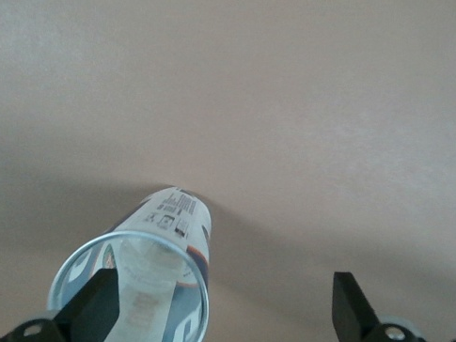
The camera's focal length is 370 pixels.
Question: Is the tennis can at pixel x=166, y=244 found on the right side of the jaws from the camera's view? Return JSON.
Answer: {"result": false}

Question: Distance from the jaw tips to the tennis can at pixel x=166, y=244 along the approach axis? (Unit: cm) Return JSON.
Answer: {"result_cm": 4.1}

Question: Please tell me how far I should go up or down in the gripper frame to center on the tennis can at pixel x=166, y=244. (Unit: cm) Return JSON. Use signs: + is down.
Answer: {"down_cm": -0.8}

